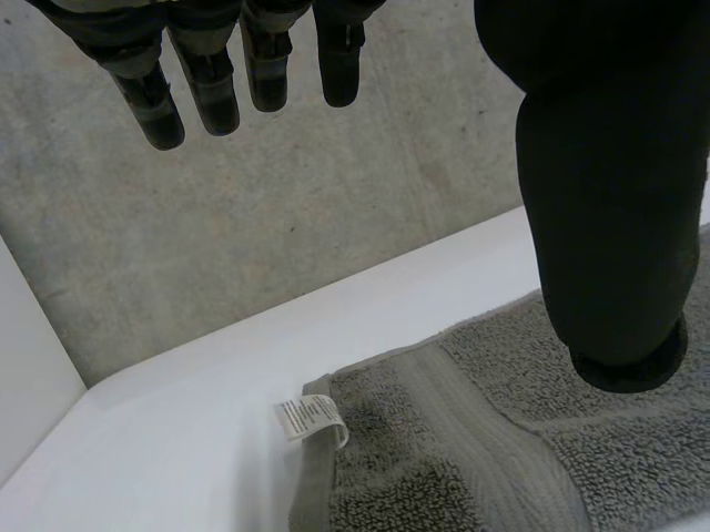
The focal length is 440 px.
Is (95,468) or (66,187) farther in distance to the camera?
(66,187)

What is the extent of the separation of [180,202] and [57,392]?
29.0cm

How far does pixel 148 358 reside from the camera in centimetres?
63.7

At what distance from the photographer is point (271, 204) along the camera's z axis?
642mm

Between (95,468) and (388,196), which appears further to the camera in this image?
(388,196)

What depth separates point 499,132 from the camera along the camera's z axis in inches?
27.65

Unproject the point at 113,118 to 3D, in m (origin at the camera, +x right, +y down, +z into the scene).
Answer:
(-0.324, -0.203, 0.578)

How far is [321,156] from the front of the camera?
2.120ft

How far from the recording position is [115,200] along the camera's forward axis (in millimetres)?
595

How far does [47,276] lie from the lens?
1.941 feet

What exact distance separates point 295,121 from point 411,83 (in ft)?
0.610

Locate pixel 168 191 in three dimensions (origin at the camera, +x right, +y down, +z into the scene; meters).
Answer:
(-0.263, -0.110, 0.608)

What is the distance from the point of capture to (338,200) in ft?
2.174

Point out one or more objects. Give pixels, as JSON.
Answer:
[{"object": "white label", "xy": [312, 420]}]

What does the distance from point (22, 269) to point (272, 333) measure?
352 millimetres

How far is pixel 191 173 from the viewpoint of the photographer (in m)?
0.611

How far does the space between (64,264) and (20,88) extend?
0.230 m
